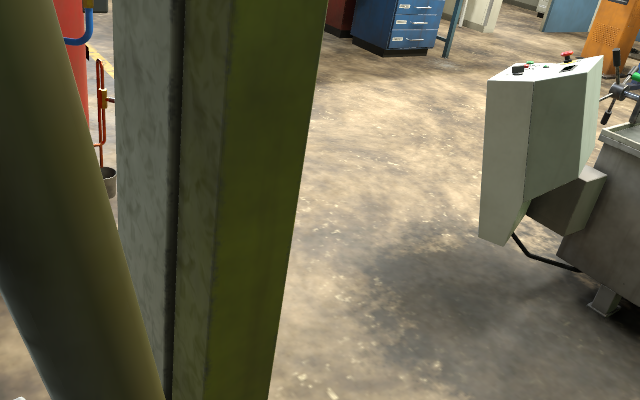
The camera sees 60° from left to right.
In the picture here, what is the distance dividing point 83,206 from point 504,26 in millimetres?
7993

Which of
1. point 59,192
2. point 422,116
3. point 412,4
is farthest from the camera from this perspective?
point 412,4

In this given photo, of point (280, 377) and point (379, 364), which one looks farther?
point (379, 364)

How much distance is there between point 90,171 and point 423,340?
1680mm

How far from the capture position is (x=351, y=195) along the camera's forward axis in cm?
255.5

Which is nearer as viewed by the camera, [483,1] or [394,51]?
[394,51]

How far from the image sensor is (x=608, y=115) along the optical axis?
83.36 inches

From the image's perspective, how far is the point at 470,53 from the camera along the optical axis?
5622 millimetres

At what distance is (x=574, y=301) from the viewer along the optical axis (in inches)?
82.07

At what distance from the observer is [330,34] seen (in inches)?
213.06

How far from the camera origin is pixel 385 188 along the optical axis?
105.16 inches

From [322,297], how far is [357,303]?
0.12m

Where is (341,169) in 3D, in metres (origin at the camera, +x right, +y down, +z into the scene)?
(0.107, -0.152, 2.782)

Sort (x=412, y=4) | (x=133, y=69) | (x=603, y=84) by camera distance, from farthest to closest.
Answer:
(x=603, y=84), (x=412, y=4), (x=133, y=69)

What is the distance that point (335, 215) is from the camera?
2374 millimetres

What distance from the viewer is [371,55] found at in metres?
4.93

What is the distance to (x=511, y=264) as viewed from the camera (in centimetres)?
224.5

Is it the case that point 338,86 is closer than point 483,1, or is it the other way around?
point 338,86

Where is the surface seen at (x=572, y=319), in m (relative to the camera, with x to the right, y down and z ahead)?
(0.897, 0.424, 1.985)

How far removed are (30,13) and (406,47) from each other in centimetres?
502.3

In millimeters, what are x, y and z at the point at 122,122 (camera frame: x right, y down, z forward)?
(-224, -88, 634)

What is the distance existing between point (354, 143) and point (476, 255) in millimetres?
1090

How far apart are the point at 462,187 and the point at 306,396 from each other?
1.62 metres
